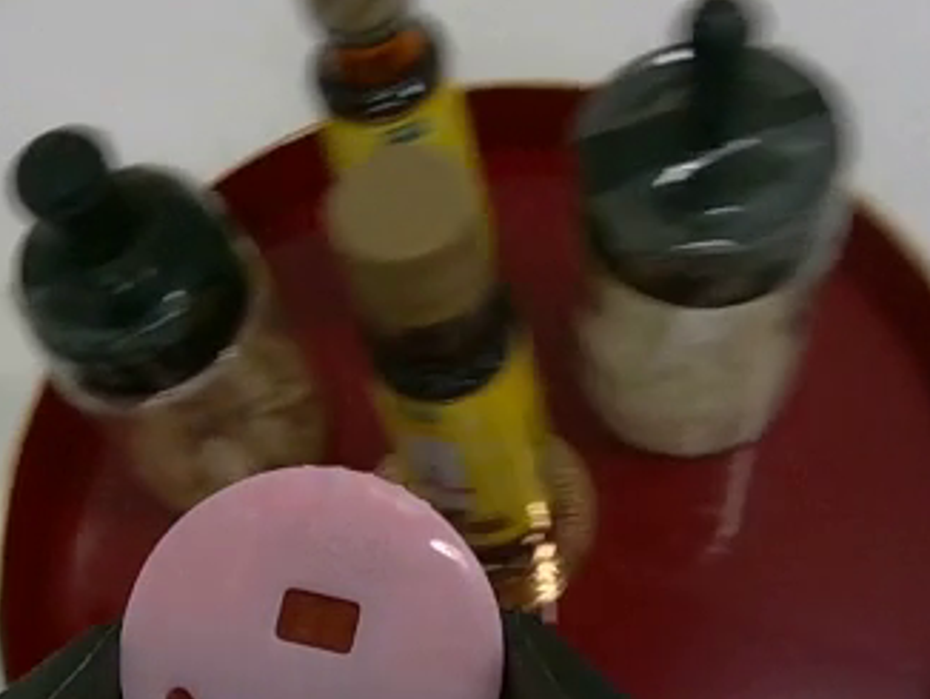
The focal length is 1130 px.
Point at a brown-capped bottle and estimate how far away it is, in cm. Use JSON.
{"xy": [386, 87], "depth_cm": 28.3}
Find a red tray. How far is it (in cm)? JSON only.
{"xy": [803, 594], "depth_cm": 32.0}
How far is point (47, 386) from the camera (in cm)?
37.5
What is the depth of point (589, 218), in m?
0.26
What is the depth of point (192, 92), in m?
0.45
